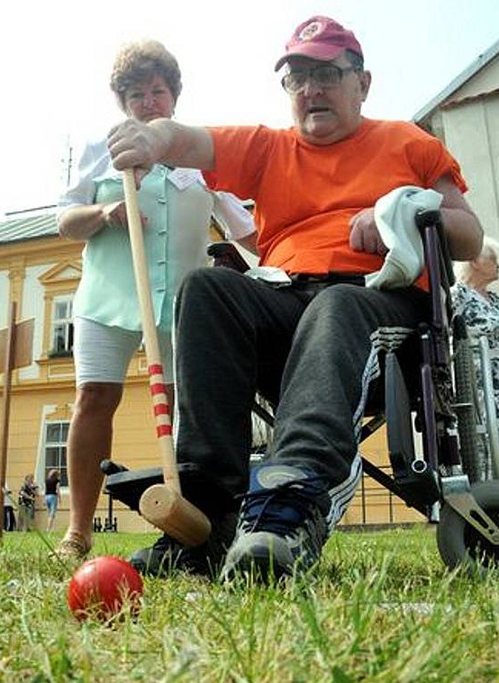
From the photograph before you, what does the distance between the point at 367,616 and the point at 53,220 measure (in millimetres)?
23654

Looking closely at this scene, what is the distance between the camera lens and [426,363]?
1.92 meters

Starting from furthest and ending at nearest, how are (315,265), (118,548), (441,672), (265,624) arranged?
(118,548)
(315,265)
(265,624)
(441,672)

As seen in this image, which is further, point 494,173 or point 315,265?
point 494,173

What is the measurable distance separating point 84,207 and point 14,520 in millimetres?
16484

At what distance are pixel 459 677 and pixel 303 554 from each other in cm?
74

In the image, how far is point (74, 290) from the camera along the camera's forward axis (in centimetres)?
2050

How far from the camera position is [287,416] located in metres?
1.69

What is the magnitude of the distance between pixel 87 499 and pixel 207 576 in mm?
1134

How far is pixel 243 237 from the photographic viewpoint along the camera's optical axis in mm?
3158

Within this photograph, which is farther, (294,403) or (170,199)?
(170,199)

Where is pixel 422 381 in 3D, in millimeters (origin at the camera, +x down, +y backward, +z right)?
(83, -1875, 365)

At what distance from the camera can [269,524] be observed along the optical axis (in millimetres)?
1527

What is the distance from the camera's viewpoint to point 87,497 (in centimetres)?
284

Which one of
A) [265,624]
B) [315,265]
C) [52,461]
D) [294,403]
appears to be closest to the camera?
[265,624]

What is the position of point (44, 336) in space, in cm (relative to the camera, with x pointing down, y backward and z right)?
(-12, -2014, -463)

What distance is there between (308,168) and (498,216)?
32.4 ft

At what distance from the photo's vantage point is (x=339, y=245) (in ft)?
7.29

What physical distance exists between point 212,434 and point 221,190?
2.81 ft

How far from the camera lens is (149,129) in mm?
2219

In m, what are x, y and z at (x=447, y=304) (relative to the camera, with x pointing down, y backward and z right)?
(-0.09, -2.18, 0.48)

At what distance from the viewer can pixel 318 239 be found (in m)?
2.26
